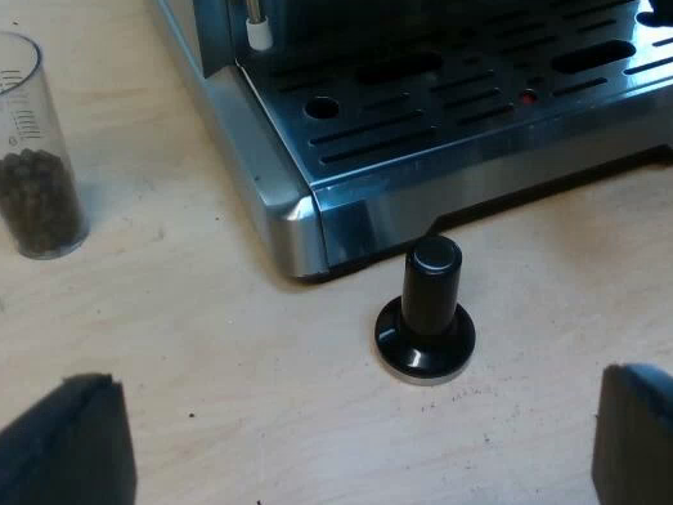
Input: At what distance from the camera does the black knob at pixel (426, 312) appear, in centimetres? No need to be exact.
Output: Approximately 35 cm.
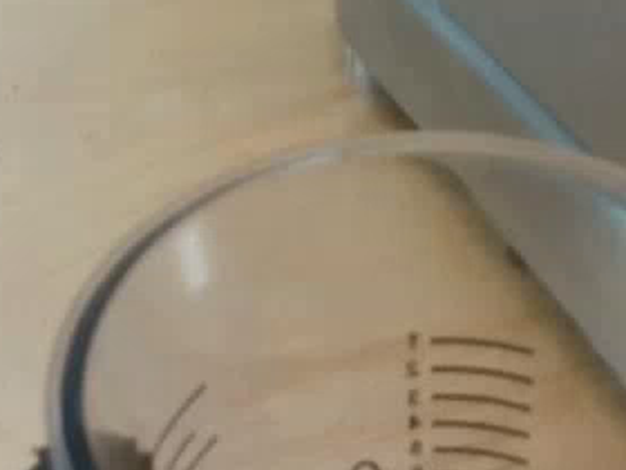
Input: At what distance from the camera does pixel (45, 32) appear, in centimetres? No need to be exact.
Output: Approximately 39 cm.
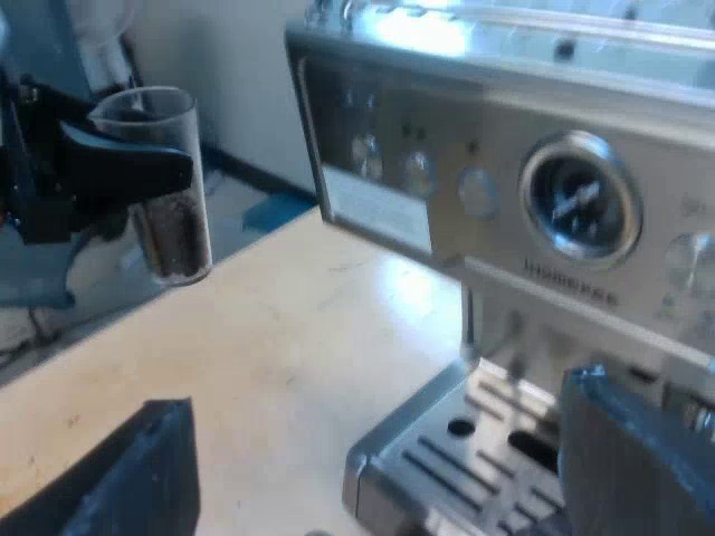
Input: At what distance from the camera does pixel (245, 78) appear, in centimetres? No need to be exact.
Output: Approximately 229 cm.
